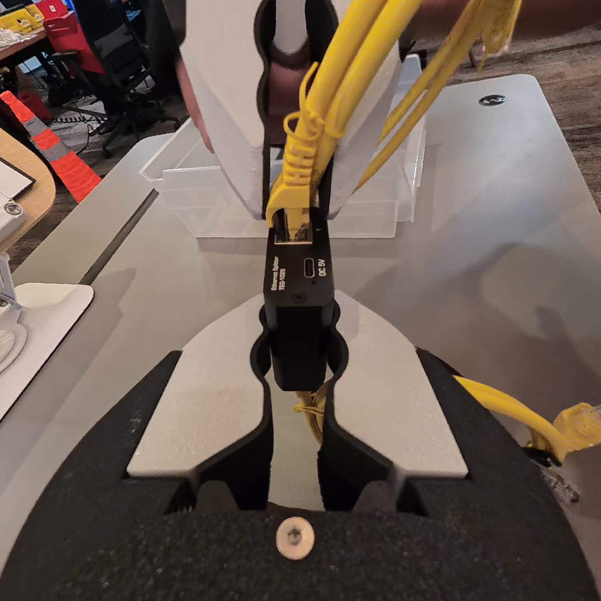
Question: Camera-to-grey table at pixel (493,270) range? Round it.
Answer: ~29 centimeters

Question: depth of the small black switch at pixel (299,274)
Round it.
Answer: ~10 centimeters

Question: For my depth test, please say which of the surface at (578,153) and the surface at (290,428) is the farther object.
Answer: the surface at (578,153)

